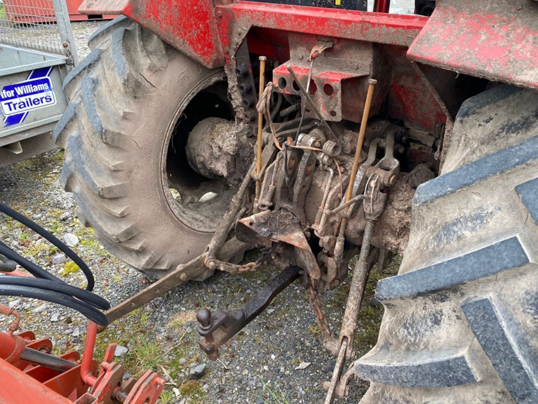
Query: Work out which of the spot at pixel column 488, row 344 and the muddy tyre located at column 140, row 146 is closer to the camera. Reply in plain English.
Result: In the comparison between the spot at pixel column 488, row 344 and the muddy tyre located at column 140, row 146, the closer to the camera is the spot at pixel column 488, row 344.
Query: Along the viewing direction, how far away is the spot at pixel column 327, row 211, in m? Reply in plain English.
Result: The spot at pixel column 327, row 211 sits 3.385 m from the camera.
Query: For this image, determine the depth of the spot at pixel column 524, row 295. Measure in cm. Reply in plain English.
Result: The spot at pixel column 524, row 295 sits 228.2 cm from the camera.
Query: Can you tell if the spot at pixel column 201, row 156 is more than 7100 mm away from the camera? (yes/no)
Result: No.
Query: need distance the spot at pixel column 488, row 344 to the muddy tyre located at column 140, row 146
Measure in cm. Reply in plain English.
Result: The Euclidean distance from the spot at pixel column 488, row 344 to the muddy tyre located at column 140, row 146 measures 211.9 cm.
